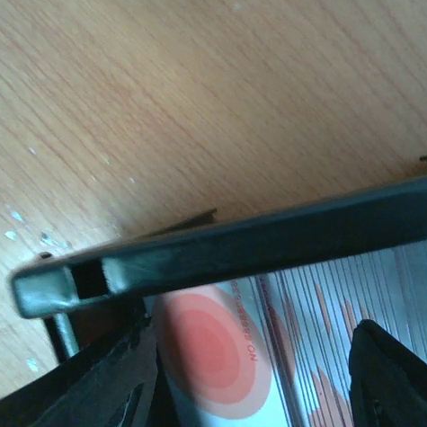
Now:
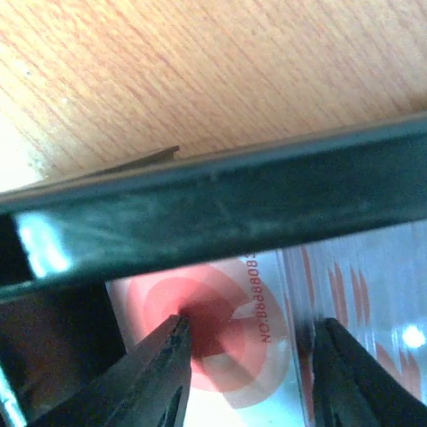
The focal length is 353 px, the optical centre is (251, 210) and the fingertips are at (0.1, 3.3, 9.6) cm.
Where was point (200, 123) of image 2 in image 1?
[229, 192]
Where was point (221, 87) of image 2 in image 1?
[244, 164]
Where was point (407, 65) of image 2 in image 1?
[394, 137]
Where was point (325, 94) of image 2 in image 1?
[327, 165]
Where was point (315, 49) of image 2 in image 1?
[315, 131]
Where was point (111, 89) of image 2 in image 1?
[164, 170]
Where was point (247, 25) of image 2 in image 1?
[262, 118]
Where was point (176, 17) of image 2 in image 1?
[209, 116]
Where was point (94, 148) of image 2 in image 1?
[152, 213]
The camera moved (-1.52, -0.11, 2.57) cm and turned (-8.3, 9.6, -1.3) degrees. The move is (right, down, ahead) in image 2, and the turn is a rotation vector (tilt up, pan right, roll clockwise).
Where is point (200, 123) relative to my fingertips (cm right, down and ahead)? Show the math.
Match in image 1: (229, 192)
Lens distortion: small
Without the rotation = (229, 192) rotated by (8.3, -9.6, 1.3) degrees = (168, 138)
Shift in x = 168 - 200 = -32 px
Pixels from centre = 168 - 251 = -83 px
Depth = (focal length × move right - pixels from centre × move ahead) / shift = (353 × (-1.52) - (-83) × 2.57) / (-32) = (-536.56 - (-213.31)) / (-32) = -323.25 / (-32) = 10.1 cm
Right of the camera = (x - centre x) × depth / focal length = (200 - 251) × 10.1 / 353 = -1.5 cm
Down from the camera = (y - centre y) × depth / focal length = (123 - 210) × 10.1 / 353 = -2.5 cm
Offset = (right, down, depth) - fingertips = (-1.5, -2.5, 10.1) - (0.1, 3.3, 9.6) = (-1.6, -5.8, 0.5) cm
Between the fingers? no
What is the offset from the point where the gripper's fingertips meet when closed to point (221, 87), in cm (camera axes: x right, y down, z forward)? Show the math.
Match in image 1: (244, 164)
Lens distortion: small
Without the rotation = (244, 164) rotated by (8.3, -9.6, 1.3) degrees = (185, 108)
Shift in x = 185 - 221 = -36 px
Pixels from centre = 185 - 251 = -66 px
Depth = (focal length × move right - pixels from centre × move ahead) / shift = (353 × (-1.52) - (-66) × 2.57) / (-36) = (-536.56 - (-169.62)) / (-36) = -366.94 / (-36) = 10.2 cm
Right of the camera = (x - centre x) × depth / focal length = (221 - 251) × 10.2 / 353 = -0.9 cm
Down from the camera = (y - centre y) × depth / focal length = (87 - 210) × 10.2 / 353 = -3.6 cm
Offset = (right, down, depth) - fingertips = (-0.9, -3.6, 10.2) - (0.1, 3.3, 9.6) = (-1.0, -6.9, 0.6) cm
Between the fingers? no
